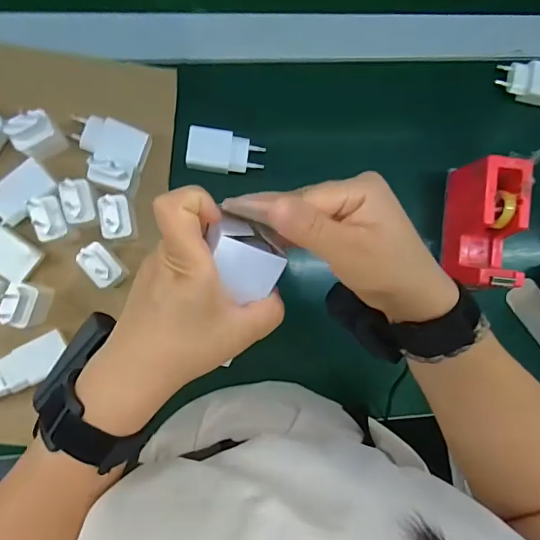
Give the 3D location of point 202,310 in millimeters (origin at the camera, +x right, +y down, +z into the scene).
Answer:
(-37, 23, 241)

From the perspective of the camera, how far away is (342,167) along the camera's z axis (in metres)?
0.621

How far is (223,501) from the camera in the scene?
0.222m

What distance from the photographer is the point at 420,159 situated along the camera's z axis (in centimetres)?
56.6

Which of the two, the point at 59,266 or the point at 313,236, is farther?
the point at 59,266

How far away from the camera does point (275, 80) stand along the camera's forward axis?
0.601 m

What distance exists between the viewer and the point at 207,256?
239 mm

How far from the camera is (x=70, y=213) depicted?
0.402m

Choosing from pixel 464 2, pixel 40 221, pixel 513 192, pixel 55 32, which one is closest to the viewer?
pixel 40 221

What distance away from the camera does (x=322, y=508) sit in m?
0.211

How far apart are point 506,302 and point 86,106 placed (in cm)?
54.4

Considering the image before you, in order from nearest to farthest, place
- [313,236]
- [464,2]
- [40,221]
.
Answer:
[313,236] → [40,221] → [464,2]

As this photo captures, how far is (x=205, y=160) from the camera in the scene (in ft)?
1.504

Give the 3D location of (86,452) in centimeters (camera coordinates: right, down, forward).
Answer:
(-9.9, 9.9, 23.6)

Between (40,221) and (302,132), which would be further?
(302,132)

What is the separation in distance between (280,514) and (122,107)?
19.84 inches

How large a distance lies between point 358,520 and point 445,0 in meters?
0.598

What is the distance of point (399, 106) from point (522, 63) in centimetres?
13.7

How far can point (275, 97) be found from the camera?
610mm

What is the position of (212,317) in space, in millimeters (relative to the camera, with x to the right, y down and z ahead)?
(-32, 27, 242)

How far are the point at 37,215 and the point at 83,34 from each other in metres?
0.252

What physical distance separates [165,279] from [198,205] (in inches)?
1.72
